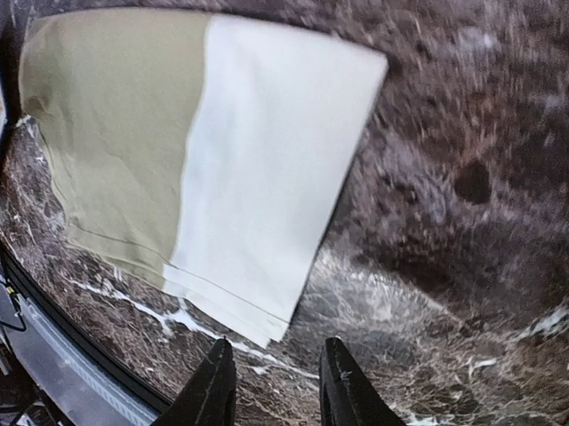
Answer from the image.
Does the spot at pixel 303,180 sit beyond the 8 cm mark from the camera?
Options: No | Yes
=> Yes
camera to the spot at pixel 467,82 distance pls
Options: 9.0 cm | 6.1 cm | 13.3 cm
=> 9.0 cm
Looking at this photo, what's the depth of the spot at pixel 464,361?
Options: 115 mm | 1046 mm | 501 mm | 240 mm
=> 115 mm
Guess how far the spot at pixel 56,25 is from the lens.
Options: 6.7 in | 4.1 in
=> 6.7 in
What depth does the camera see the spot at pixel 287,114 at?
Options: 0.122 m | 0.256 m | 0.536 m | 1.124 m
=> 0.122 m
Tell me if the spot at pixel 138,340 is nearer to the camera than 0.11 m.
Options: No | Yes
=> No
